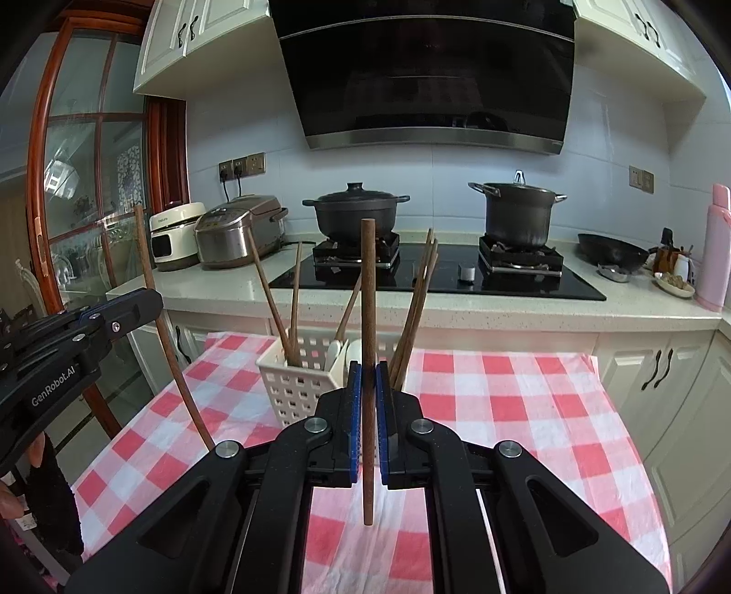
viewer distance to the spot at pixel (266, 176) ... 41.7 inches
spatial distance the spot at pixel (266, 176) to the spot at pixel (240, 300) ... 28.8 inches
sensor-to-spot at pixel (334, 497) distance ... 10.3 inches
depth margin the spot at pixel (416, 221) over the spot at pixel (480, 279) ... 16.1 inches
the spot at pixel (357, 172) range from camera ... 39.0 inches
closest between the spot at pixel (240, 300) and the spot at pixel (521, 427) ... The spot at pixel (521, 427)
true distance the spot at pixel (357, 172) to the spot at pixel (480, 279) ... 25.6 inches
